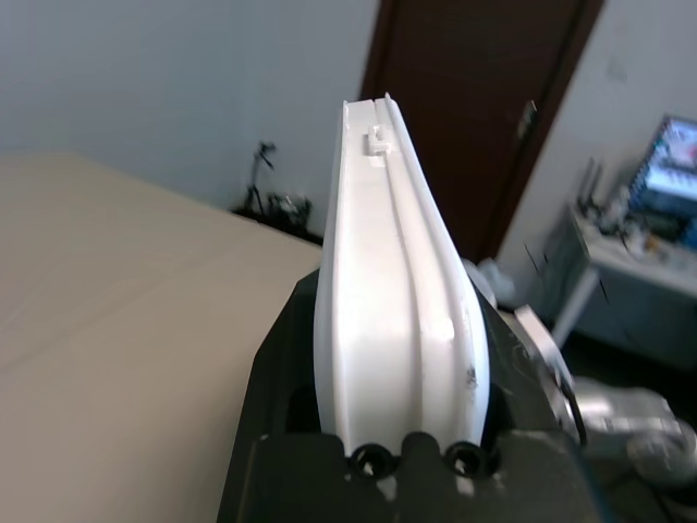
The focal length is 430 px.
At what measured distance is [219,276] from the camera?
700mm

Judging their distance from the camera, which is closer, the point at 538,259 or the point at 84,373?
the point at 84,373

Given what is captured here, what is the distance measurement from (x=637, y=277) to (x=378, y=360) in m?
1.719

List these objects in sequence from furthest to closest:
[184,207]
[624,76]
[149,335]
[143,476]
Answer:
[624,76], [184,207], [149,335], [143,476]

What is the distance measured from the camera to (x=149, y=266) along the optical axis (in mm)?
669

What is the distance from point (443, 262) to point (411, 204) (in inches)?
0.83

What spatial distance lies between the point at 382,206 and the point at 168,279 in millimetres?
616

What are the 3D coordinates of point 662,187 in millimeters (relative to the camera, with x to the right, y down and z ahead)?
(1282, -312, 1762)

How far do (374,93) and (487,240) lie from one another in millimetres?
954

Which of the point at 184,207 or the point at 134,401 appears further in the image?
the point at 184,207

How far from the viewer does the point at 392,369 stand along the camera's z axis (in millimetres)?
74

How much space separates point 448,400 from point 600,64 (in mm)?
2287

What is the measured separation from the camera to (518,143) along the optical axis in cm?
204.7

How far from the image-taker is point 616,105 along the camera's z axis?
1919 millimetres

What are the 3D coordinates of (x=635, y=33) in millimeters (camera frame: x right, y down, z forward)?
(1194, -967, 1801)

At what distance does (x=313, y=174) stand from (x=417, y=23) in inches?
37.66

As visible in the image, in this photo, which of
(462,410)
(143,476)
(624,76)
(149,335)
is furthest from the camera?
(624,76)

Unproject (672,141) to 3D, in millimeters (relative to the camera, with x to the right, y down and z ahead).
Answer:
(1273, -486, 1698)

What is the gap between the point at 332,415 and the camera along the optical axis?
0.071 meters

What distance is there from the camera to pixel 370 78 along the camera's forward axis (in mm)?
2105

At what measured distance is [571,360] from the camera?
7.156 ft

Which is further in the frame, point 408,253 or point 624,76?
point 624,76

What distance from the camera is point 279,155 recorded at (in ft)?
8.276
